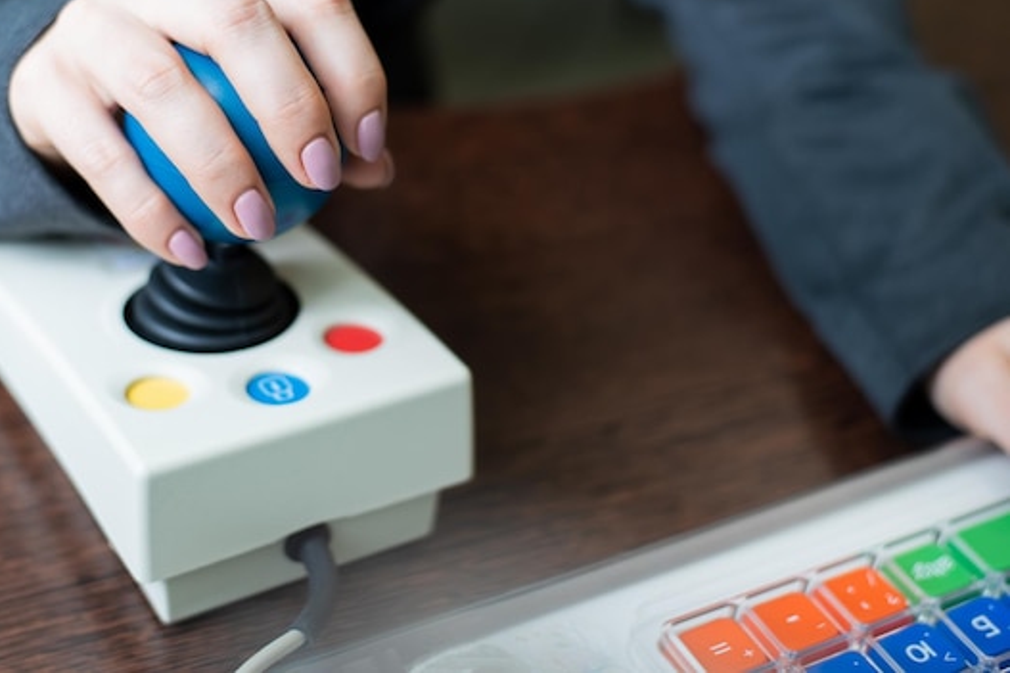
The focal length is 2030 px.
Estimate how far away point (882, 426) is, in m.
0.696
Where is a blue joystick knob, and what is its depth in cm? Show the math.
Pixel: (255, 144)
Opposite edges: (129, 114), (296, 225)
Apparent size = sqrt((296 - 129)**2 + (225 - 114)**2) = 201 px
Real size ~ 5.8 cm
Depth = focal length * real size / apparent size = 2030 * 5.8 / 201 = 58.6 cm
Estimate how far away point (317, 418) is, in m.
0.573
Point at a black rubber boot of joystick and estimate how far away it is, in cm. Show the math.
Pixel: (213, 303)
Opposite edges: (125, 313), (294, 296)
Apparent size = sqrt((294 - 125)**2 + (313 - 296)**2) = 170 px
Real size ~ 5.1 cm
Depth = focal length * real size / apparent size = 2030 * 5.1 / 170 = 60.9 cm
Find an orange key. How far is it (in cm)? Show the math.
Pixel: (796, 620)
Opposite edges: (754, 606), (838, 635)
Apparent size = sqrt((838 - 754)**2 + (635 - 606)**2) = 89 px
Real size ~ 2.5 cm
Depth = focal length * real size / apparent size = 2030 * 2.5 / 89 = 57.0 cm
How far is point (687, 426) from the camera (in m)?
0.681
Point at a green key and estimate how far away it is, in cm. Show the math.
Pixel: (936, 570)
Opposite edges: (894, 558), (976, 580)
Apparent size = sqrt((976 - 894)**2 + (580 - 558)**2) = 85 px
Real size ~ 2.4 cm
Depth = focal length * real size / apparent size = 2030 * 2.4 / 85 = 57.3 cm
